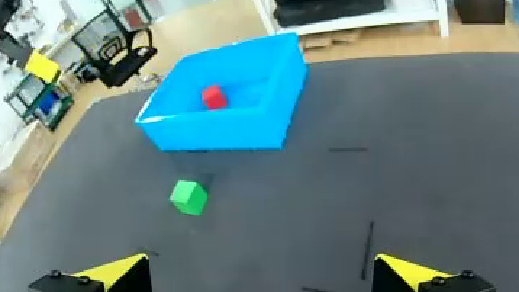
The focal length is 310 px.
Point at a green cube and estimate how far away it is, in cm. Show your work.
Position in the image: (187, 198)
Edge pixels: (173, 189), (206, 205)
Size in pixels = sqrt((206 - 173)^2 + (205 - 189)^2) = 37 px
True size: about 4.6 cm
Depth = focal length * true size / size in pixels = 310 * 4.6 / 37 = 38.5 cm
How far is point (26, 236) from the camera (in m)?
0.497
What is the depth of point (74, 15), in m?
3.534
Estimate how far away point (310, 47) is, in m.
1.878
